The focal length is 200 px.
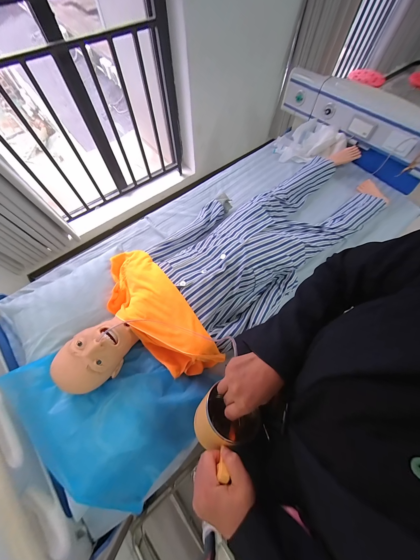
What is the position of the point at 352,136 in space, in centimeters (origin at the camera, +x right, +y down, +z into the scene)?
(79.0, -79.8, 112.8)

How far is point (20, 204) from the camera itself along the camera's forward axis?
3.420 feet

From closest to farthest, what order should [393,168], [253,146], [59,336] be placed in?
1. [59,336]
2. [393,168]
3. [253,146]

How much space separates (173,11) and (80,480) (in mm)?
1767

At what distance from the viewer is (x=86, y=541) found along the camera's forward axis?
54.2cm

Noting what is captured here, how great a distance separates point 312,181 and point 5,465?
151.9 cm

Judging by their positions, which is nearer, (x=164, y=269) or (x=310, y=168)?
(x=164, y=269)

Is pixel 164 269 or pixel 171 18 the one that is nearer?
pixel 164 269

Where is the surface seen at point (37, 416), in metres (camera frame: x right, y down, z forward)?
(-0.463, 0.365, 0.544)

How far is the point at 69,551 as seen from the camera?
1.507 feet

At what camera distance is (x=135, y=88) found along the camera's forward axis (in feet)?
3.643

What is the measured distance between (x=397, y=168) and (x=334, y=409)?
1443 millimetres

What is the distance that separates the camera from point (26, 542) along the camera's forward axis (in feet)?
1.312

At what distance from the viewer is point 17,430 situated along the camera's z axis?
52.8cm

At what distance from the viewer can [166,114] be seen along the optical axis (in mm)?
1268

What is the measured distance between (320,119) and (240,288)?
1.158 meters

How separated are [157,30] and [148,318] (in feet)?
4.339

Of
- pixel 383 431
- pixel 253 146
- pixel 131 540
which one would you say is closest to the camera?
pixel 383 431

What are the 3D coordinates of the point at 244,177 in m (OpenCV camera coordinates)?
(0.196, -0.588, 1.167)

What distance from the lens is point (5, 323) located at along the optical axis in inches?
31.15

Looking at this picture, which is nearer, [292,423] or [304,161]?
[292,423]

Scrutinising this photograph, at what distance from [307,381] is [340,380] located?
5.4 cm

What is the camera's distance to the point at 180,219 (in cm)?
103.3
